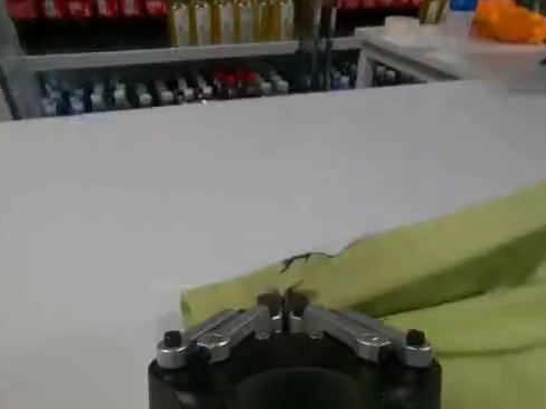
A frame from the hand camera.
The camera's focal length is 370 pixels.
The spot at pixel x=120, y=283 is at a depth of 26.9cm.
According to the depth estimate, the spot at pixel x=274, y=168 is 42.0cm from the camera.
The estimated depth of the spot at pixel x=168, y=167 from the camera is 41.4cm.
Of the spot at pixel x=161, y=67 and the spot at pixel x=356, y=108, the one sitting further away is the spot at pixel x=161, y=67.
